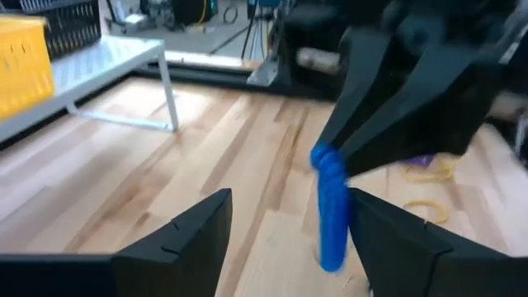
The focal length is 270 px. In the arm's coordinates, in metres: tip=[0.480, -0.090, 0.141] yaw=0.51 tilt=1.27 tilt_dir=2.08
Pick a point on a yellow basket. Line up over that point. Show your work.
Yellow basket: pixel (26, 74)
Spot straight below the gripper: below the picture
Error right in the picture ≈ -0.196 m
Error up in the picture ≈ 0.122 m
Picture right, in the arm's axes = (cos(yaw), sin(yaw)) = (cos(0.51), sin(0.51)) = (0.873, 0.488)
Picture up, in the arm's axes = (-sin(yaw), cos(yaw)) = (-0.488, 0.873)
Move = error right × picture right + error up × picture up = -0.196 × (0.873, 0.488) + 0.122 × (-0.488, 0.873) = (-0.231, 0.011) m
Goal = tip + move = (0.480, -0.090) + (-0.231, 0.011) = (0.249, -0.079) m
Length of the move = √((-0.231)² + 0.011²) = 0.231 m
Lined up already (within 0.02 m)? 0.231 ≥ 0.02, so no
